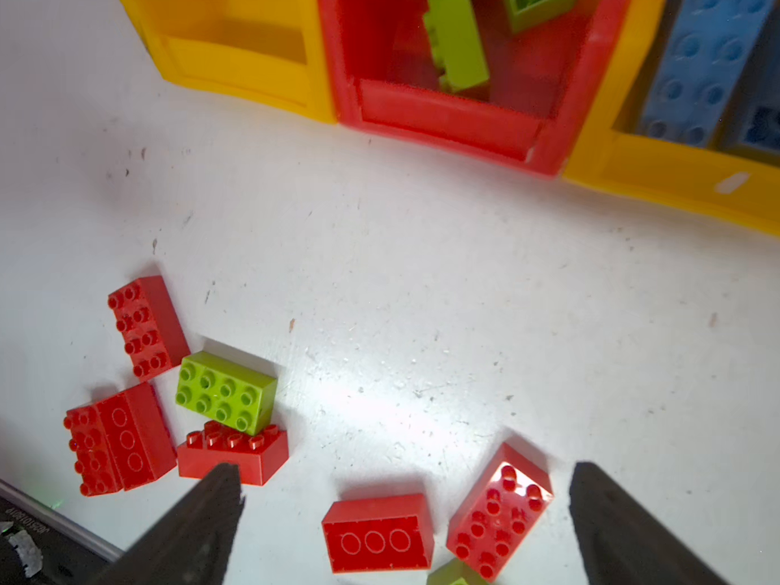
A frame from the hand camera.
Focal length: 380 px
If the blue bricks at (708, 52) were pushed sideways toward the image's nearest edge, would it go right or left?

Right

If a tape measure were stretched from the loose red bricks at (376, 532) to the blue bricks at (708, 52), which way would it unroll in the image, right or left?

Right

